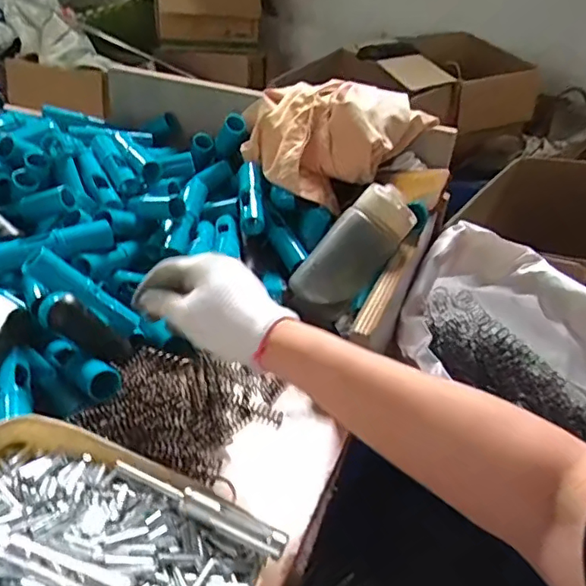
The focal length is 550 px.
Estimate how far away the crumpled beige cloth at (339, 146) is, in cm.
76.1
